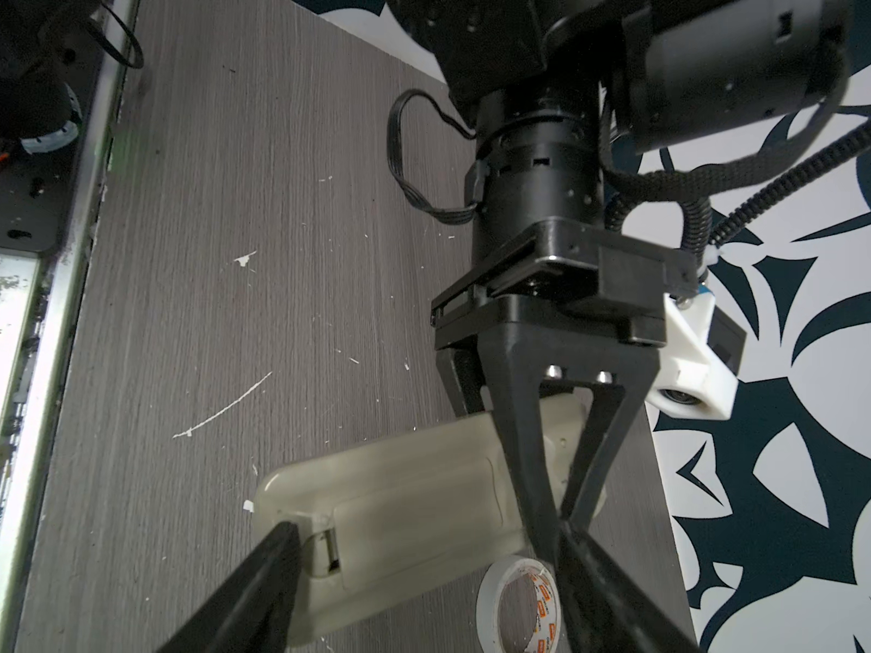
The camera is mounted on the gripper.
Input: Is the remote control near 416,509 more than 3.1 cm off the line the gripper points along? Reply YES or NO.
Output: NO
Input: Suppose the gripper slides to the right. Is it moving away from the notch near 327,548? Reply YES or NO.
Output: YES
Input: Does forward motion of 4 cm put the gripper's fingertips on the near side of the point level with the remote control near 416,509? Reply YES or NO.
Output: NO
